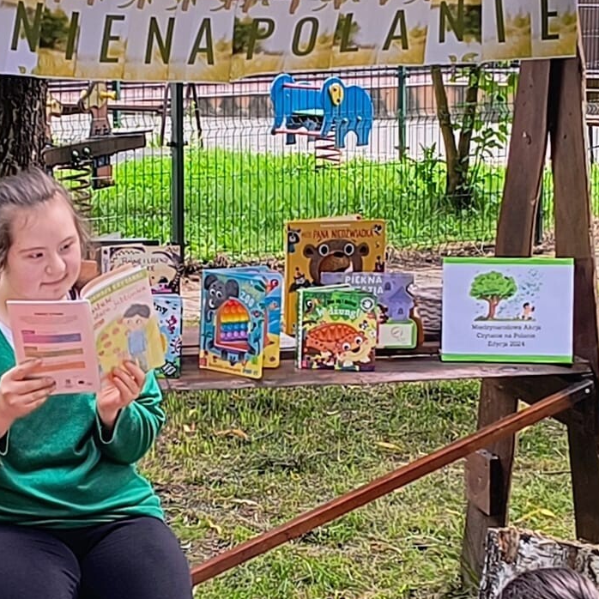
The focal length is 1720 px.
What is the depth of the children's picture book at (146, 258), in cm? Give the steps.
Edges: (100, 265), (182, 269)
True size ≈ 23.0 cm
Size in pixels = sqrt((182 - 100)^2 + (269 - 265)^2) = 82 px
Depth = focal length * true size / size in pixels = 1720 * 23.0 / 82 = 482.4 cm
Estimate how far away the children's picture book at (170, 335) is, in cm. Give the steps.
Edges: (167, 293), (169, 378)
True size ≈ 23.8 cm
Size in pixels = sqrt((169 - 167)^2 + (378 - 293)^2) = 85 px
Depth = focal length * true size / size in pixels = 1720 * 23.8 / 85 = 481.6 cm
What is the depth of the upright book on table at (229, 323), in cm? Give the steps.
Edges: (238, 267), (235, 376)
True size ≈ 30.0 cm
Size in pixels = sqrt((238 - 235)^2 + (376 - 267)^2) = 109 px
Depth = focal length * true size / size in pixels = 1720 * 30.0 / 109 = 473.4 cm
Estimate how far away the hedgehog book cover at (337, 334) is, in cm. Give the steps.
Edges: (337, 286), (337, 371)
True size ≈ 23.9 cm
Size in pixels = 371 - 286 = 85 px
Depth = focal length * true size / size in pixels = 1720 * 23.9 / 85 = 483.6 cm
